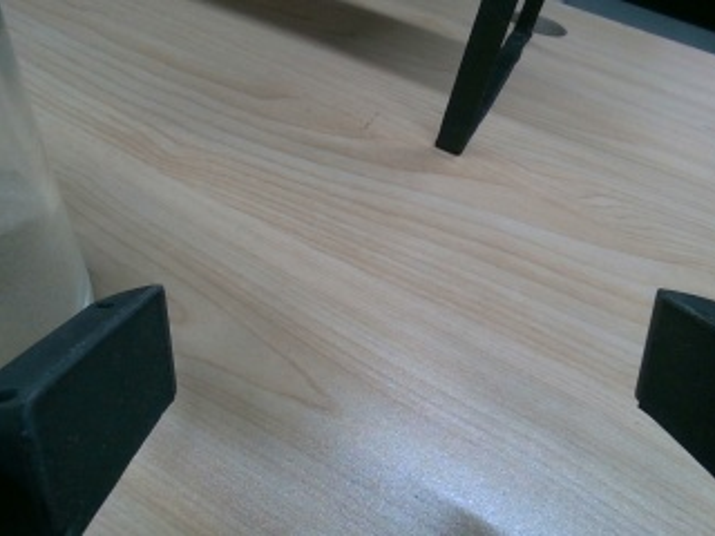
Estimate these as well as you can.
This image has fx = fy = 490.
What's the spatial distance between the surface at [244, 385] and the surface at [327, 45] in centimetres? Roughly is fine.
Answer:
20
Less than 5 cm from the camera: is that where the surface at [427, 450] is? Return a boolean.
Answer:
false
What's the depth to the surface at [702, 278] in centimetres? Roughly is fine.
Answer:
18
Please report how much more distance separates the camera from the surface at [327, 45] than from the surface at [61, 74]. Measure in centimetres. Roughly is fine.
Answer:
6
Of the two, the surface at [613, 94] and the surface at [470, 213], which is closest to the camera?
Answer:
surface at [470, 213]
Work out how far the surface at [244, 385] is from the camera's viewpoint. Measure in centimetres. Roughly is fine.
Answer:
11
